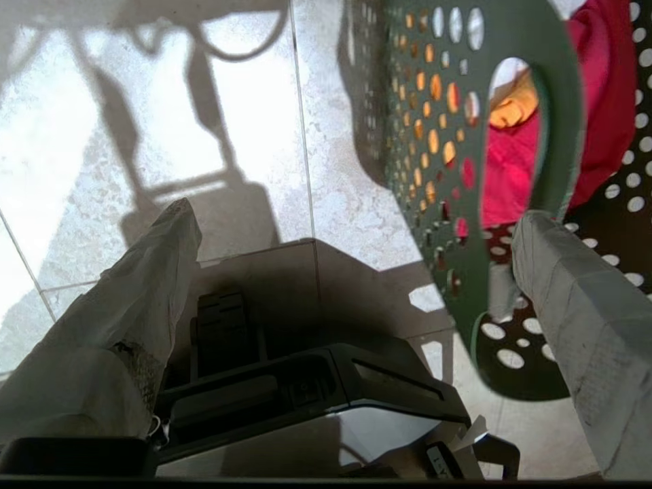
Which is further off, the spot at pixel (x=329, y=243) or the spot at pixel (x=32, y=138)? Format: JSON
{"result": "spot at pixel (x=329, y=243)"}

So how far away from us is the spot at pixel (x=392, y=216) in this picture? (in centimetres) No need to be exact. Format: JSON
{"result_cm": 64}

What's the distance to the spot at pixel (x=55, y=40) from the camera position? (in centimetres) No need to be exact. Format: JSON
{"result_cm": 44}

